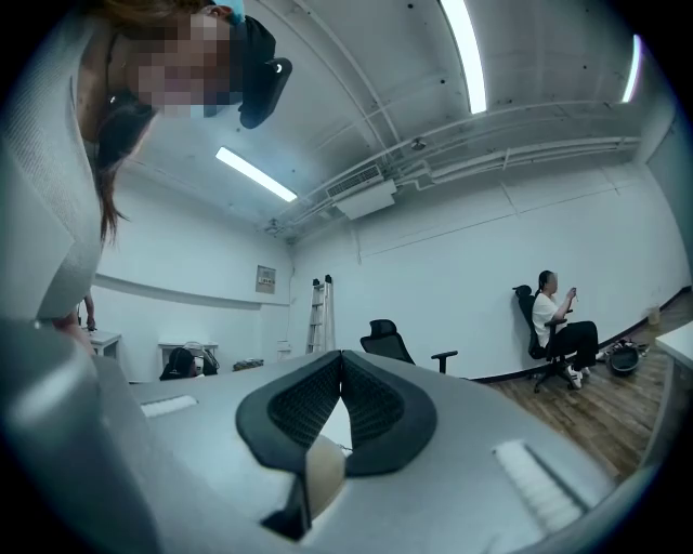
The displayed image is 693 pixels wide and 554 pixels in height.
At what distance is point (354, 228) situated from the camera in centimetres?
297.1

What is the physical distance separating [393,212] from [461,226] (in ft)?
3.619

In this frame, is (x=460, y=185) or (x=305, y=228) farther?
(x=305, y=228)

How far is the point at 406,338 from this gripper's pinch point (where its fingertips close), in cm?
231.4

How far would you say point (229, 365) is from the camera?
212.0 cm

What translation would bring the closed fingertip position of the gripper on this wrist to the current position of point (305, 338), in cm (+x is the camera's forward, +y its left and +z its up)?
(284.5, 71.2, -124.7)

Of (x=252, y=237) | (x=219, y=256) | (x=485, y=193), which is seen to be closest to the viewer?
(x=485, y=193)

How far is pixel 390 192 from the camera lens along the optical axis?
219.4 centimetres

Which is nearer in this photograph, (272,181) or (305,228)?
(272,181)

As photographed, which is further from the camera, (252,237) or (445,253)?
(252,237)

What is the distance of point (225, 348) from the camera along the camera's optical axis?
2.162 metres

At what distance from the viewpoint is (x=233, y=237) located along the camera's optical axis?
2.660 m

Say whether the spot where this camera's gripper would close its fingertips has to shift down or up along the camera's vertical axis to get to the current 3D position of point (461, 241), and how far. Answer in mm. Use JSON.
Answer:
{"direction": "up", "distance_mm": 441}

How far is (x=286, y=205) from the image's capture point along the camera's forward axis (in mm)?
2891

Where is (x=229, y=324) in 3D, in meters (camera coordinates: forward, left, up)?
(2.323, 1.905, -0.896)

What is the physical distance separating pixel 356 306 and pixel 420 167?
2.288 m

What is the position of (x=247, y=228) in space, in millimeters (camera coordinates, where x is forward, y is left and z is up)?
(2929, 1911, 830)

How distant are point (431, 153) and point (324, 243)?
2.437 metres

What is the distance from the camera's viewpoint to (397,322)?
7.127 ft

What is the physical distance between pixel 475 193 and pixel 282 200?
324.0 centimetres

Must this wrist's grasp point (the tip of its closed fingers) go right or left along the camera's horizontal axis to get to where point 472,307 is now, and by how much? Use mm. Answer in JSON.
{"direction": "right", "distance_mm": 1602}

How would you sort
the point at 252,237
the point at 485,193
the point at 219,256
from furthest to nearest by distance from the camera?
the point at 252,237 → the point at 219,256 → the point at 485,193

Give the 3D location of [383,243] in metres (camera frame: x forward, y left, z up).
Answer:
(2.580, -0.656, 0.431)

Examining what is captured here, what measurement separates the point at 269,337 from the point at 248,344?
1.420 feet

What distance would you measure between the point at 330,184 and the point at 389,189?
87.4 cm

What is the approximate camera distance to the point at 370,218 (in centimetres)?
283.4

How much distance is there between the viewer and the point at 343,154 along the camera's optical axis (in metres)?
2.126
